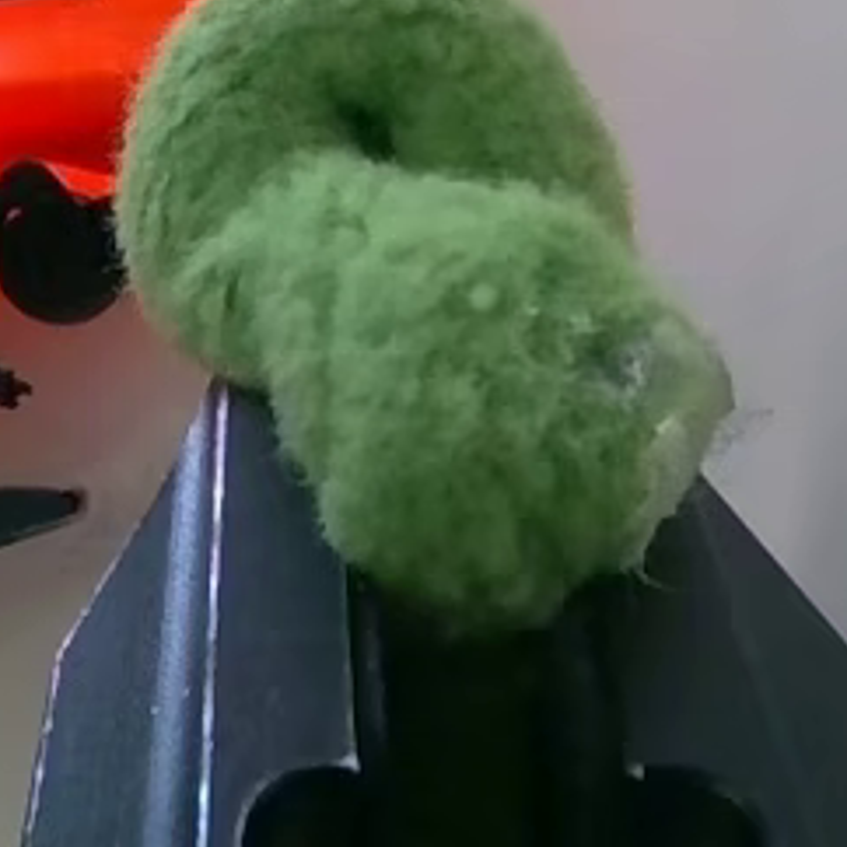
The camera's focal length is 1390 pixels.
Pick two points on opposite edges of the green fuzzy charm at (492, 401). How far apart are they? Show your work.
Physical span: about 2.0 cm
Edge pixels: (306, 475), (690, 324)
Span in the image = sqrt((690 - 306)^2 + (475 - 324)^2) = 413 px
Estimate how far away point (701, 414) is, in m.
0.066
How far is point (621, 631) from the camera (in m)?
0.062
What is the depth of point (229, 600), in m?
0.061
